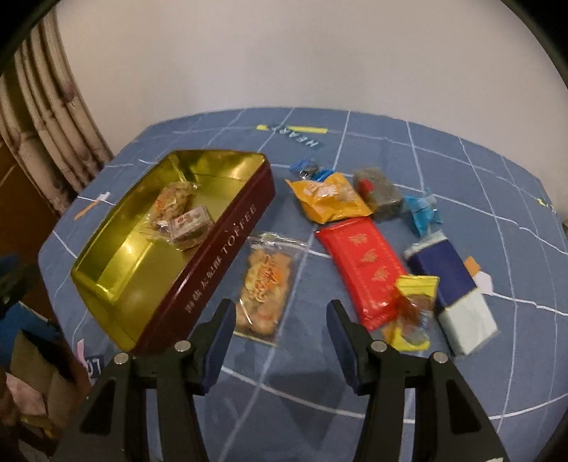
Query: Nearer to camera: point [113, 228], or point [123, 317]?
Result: point [123, 317]
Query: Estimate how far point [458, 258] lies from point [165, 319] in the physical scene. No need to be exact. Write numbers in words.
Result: twenty-six centimetres
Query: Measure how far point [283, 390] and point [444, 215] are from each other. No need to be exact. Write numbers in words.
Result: twenty-five centimetres
